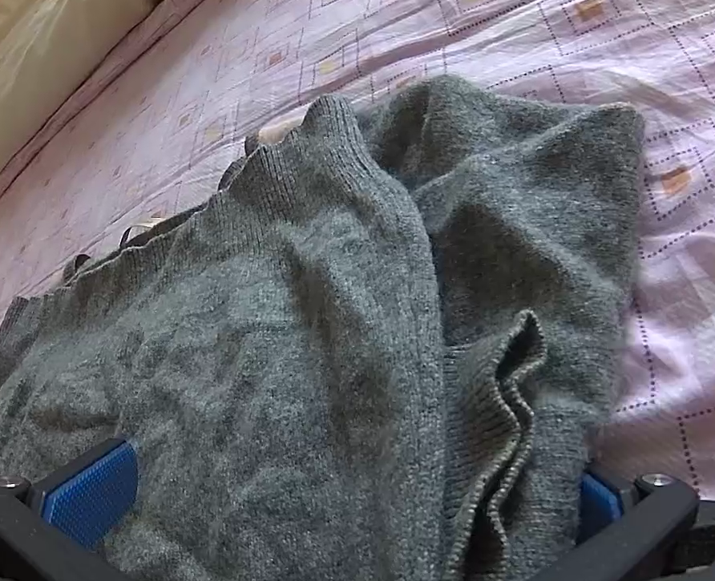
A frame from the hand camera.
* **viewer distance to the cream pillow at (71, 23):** 530 millimeters.
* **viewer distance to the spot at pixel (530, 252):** 143 millimeters.
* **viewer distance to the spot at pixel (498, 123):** 188 millimeters.
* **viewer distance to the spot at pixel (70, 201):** 466 millimeters.
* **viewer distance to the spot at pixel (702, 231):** 137 millimeters.
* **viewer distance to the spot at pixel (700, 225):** 138 millimeters.
